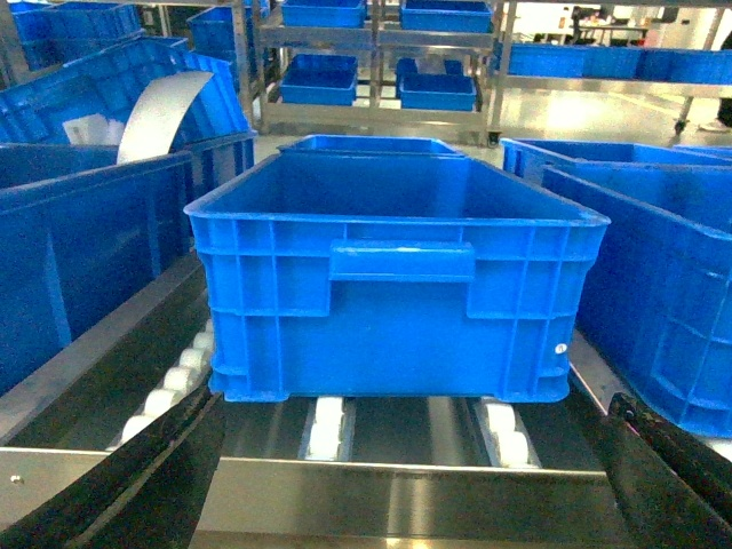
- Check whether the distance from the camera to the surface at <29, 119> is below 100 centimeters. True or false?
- true
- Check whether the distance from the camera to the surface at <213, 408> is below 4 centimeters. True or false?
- false
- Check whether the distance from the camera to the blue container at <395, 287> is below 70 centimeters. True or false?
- true
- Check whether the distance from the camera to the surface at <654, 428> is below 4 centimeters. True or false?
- false
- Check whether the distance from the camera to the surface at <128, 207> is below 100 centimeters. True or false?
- true
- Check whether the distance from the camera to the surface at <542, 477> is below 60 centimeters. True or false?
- true
